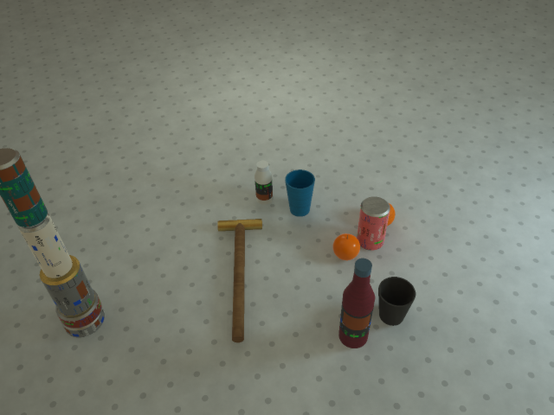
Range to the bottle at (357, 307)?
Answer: 920 mm.
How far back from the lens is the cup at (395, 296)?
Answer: 1067 mm.
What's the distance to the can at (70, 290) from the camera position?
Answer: 956 mm.
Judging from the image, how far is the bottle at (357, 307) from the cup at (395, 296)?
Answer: 180 mm.
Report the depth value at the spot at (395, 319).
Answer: 1029 mm.
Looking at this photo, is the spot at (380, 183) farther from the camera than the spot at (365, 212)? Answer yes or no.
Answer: Yes.
